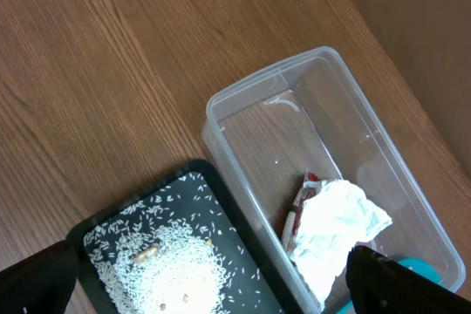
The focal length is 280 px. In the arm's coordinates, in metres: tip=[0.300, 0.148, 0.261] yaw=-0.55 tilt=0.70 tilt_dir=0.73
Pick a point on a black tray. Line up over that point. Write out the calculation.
Black tray: pixel (196, 190)
Where the gripper would land: (162, 229)
Error right in the image ≈ 0.040 m
Error up in the image ≈ 0.049 m
Image right, in the arm's axes = (cos(yaw), sin(yaw)) = (cos(-0.55), sin(-0.55)) = (0.853, -0.523)
Image up, in the arm's axes = (-sin(yaw), cos(yaw)) = (0.523, 0.853)
Move = error right · image right + error up · image up = 0.040 · (0.853, -0.523) + 0.049 · (0.523, 0.853) = (0.060, 0.021) m
Goal = tip + move = (0.300, 0.148) + (0.060, 0.021) = (0.360, 0.169) m
Length of the move = √(0.060² + 0.021²) = 0.064 m
Lined up already (within 0.02 m)? 0.064 ≥ 0.02, so no
